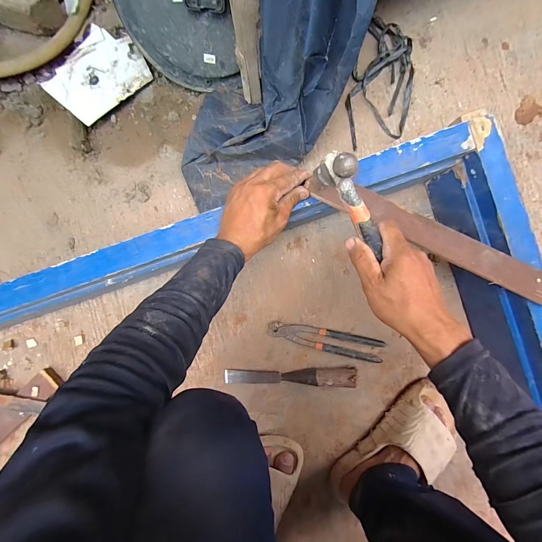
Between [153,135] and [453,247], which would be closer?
[453,247]

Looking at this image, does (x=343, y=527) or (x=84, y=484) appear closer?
(x=84, y=484)

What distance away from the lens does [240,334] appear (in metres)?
0.577

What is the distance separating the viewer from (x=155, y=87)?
0.555m

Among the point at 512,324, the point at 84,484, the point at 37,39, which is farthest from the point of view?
the point at 37,39

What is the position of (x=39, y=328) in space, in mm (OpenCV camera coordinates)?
(-452, 112, 575)

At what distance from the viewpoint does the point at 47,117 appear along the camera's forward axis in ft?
1.835

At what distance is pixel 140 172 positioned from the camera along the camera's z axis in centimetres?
56.9

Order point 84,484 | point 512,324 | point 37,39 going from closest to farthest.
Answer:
point 84,484 → point 512,324 → point 37,39

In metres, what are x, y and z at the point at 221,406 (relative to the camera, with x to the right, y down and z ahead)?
(-0.046, 0.125, 0.273)

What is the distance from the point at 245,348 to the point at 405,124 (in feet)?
1.739

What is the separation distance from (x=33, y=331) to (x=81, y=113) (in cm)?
42.3

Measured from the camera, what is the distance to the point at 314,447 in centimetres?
57.6

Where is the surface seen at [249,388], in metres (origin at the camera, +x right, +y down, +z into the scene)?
(-0.042, 0.230, 0.578)

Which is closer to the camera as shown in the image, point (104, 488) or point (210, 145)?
point (104, 488)

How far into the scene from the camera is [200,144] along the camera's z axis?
531 mm

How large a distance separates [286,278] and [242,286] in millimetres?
88

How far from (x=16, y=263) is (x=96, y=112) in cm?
33.4

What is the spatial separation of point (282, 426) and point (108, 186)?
57.8cm

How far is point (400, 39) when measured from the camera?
544mm

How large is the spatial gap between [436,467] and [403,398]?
0.376ft

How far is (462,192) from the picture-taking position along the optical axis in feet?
1.548

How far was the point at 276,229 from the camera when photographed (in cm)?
39.0
